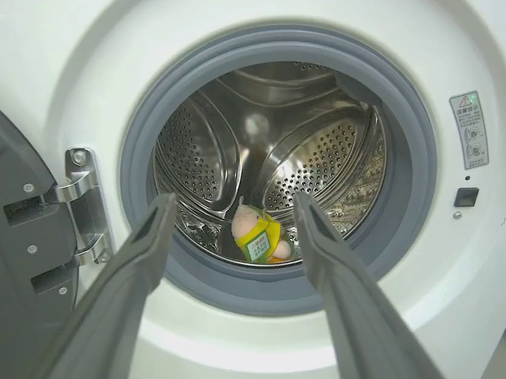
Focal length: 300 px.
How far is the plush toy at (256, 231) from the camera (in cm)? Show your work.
Physical span ≈ 7.9 cm
Edges: (236, 242), (276, 222)
Span in the image = sqrt((276 - 236)^2 + (242 - 222)^2) = 45 px
Depth = focal length * physical span / span in the image = 300 * 7.9 / 45 = 52.7 cm
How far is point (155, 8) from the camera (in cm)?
25.5
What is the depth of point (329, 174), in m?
0.740
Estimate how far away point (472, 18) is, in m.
0.242
